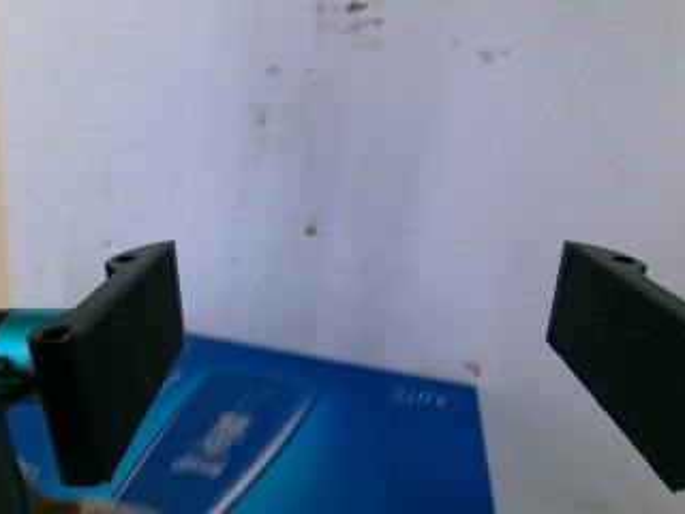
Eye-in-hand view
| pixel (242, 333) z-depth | 32.4 centimeters |
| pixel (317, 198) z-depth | 29.5 centimeters |
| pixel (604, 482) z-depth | 29.7 centimeters |
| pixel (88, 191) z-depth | 32.7 centimeters |
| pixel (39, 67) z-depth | 31.5 centimeters |
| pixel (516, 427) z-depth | 30.0 centimeters |
